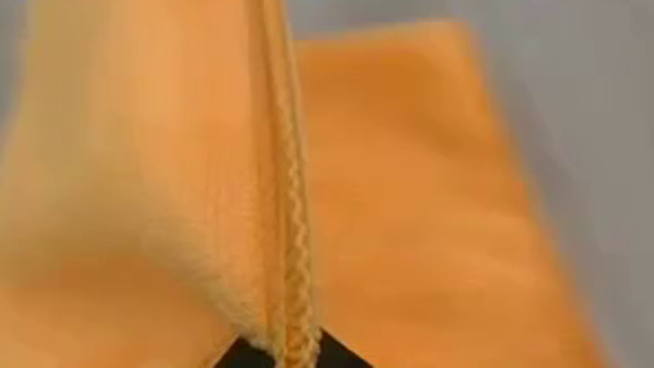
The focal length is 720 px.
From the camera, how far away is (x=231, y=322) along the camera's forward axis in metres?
0.108

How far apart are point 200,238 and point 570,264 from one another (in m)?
0.133

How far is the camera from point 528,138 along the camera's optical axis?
0.248 metres

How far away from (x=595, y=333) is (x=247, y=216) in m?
0.122

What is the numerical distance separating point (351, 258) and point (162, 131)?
3.39 inches

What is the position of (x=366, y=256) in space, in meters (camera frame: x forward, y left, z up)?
(0.209, -0.010, -0.021)

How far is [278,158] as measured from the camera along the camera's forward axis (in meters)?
0.126

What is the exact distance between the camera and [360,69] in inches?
10.17

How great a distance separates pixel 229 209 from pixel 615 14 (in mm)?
218

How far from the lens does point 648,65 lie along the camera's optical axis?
10.67 inches

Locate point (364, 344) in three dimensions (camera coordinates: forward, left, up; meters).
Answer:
(0.191, -0.009, -0.042)

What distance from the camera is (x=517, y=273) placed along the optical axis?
207 millimetres

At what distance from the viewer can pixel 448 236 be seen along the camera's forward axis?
21.5 cm

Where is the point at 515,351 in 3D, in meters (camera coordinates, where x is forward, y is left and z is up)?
(0.192, -0.047, -0.043)

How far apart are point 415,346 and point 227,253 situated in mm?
92

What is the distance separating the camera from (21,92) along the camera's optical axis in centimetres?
25.9

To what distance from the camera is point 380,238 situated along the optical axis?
0.701 feet

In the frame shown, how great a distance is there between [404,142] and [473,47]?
0.058 metres
